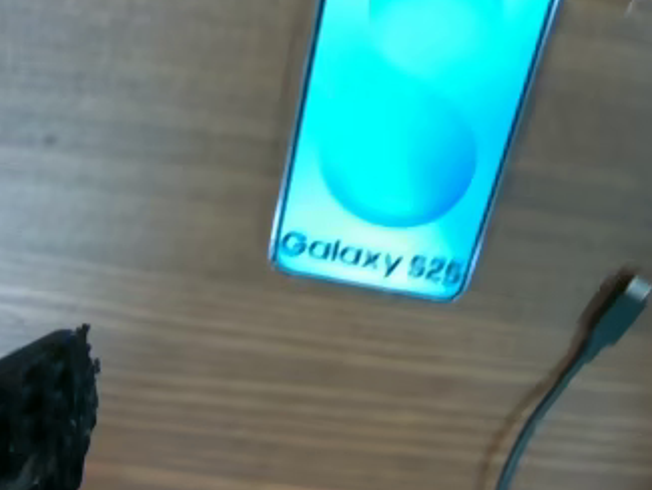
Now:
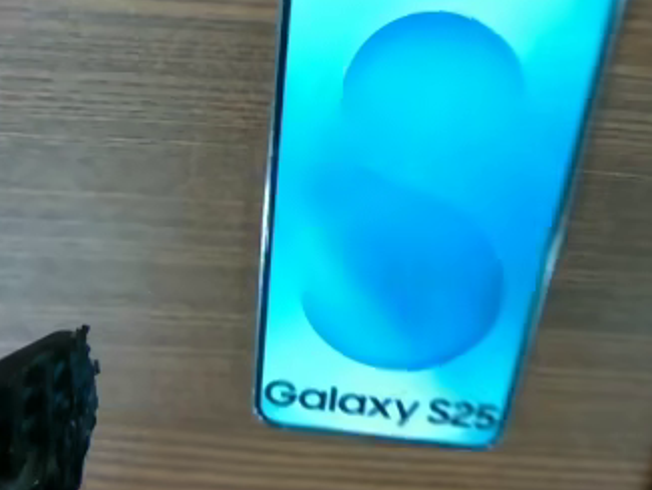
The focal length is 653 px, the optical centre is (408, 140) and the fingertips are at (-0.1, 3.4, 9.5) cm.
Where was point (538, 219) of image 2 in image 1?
[503, 111]
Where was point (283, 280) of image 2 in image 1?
[309, 144]
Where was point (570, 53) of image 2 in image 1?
out of view
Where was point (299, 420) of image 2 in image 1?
[306, 269]
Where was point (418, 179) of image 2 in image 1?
[421, 72]
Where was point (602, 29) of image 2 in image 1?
out of view
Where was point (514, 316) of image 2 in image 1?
[481, 189]
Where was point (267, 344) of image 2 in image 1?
[290, 197]
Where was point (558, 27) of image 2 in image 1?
out of view
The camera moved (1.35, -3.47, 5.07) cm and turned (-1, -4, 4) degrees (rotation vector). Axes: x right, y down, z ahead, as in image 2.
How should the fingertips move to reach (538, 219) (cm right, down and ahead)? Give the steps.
In image 1: (503, 111)
Lens distortion: small
Without the rotation = (503, 111) rotated by (1, 4, -4) degrees = (547, 91)
Disparity in y = 91 - 219 = -128 px
Pixels from centre = 91 - 140 = -49 px
Depth = (focal length · move down - pixels from centre · move ahead) / disparity = (653 · (-3.47) - (-49) · 5.07) / (-128) = (-2265.91 - (-248.43)) / (-128) = -2017.48 / (-128) = 15.8 cm
Right of the camera = (x - centre x) · depth / focal length = (538 - 408) · 15.8 / 653 = 3.1 cm
Down from the camera = (y - centre y) · depth / focal length = (219 - 140) · 15.8 / 653 = 1.9 cm
Offset = (right, down, depth) - fingertips = (3.1, 1.9, 15.8) - (-0.1, 3.4, 9.5) = (3.2, -1.5, 6.3) cm
Between the fingers? no
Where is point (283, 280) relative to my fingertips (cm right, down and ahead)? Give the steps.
In image 1: (309, 144)
Lens distortion: small
Without the rotation = (309, 144) rotated by (1, 4, -4) degrees = (355, 138)
Disparity in y = 138 - 280 = -142 px
Pixels from centre = 138 - 140 = -2 px
Depth = (focal length · move down - pixels from centre · move ahead) / disparity = (653 · (-3.47) - (-2) · 5.07) / (-142) = (-2265.91 - (-10.14)) / (-142) = -2255.77 / (-142) = 15.9 cm
Right of the camera = (x - centre x) · depth / focal length = (283 - 408) · 15.9 / 653 = -3.0 cm
Down from the camera = (y - centre y) · depth / focal length = (280 - 140) · 15.9 / 653 = 3.4 cm
Offset = (right, down, depth) - fingertips = (-3.0, 3.4, 15.9) - (-0.1, 3.4, 9.5) = (-2.9, 0.0, 6.4) cm
Between the fingers? no
